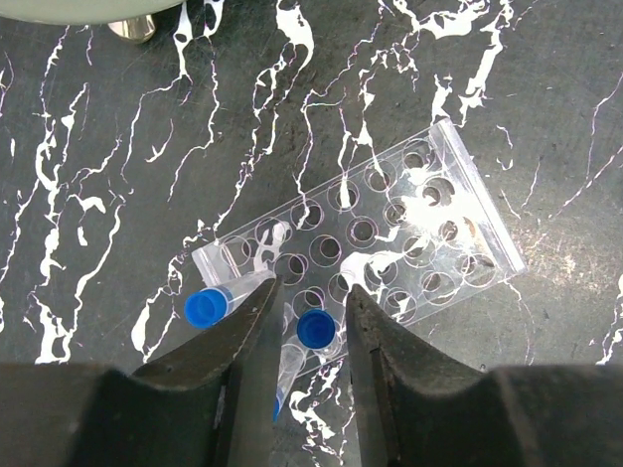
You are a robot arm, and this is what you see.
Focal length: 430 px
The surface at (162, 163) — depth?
about 24.3 cm

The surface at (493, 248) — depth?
about 21.6 cm

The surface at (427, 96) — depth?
about 22.0 cm

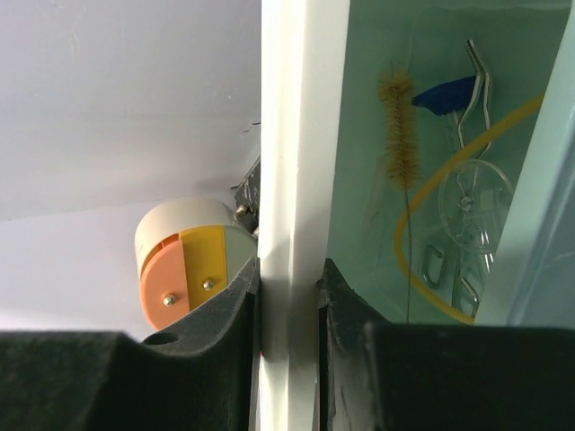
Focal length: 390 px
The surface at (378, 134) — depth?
about 31.9 cm

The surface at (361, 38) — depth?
about 28.4 cm

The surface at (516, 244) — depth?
about 14.0 cm

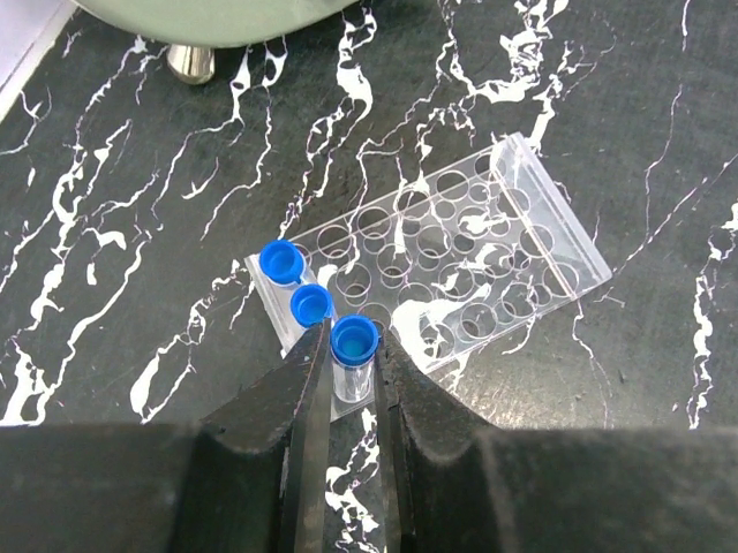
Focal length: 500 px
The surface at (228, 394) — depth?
about 22.8 cm

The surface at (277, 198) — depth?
about 25.4 cm

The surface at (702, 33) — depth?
about 27.4 cm

